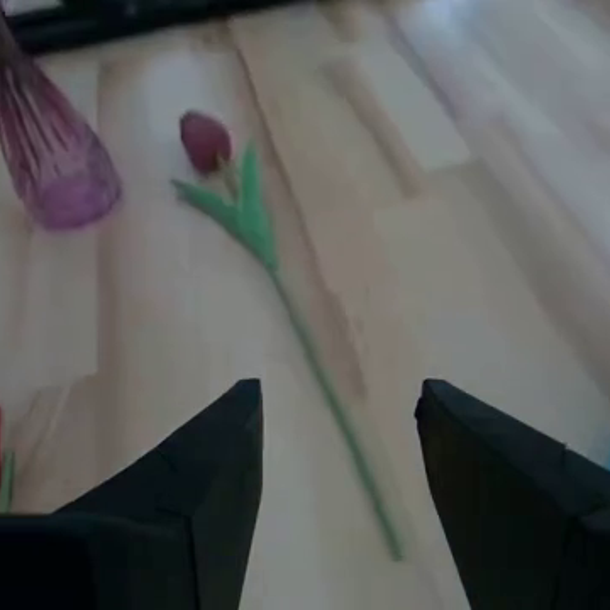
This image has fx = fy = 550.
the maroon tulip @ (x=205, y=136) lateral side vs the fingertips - left
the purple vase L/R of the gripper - left
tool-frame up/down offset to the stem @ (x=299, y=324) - 6 centimeters down
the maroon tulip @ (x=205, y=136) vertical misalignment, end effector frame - 3 centimeters up
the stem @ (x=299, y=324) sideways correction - 1 centimeter to the left
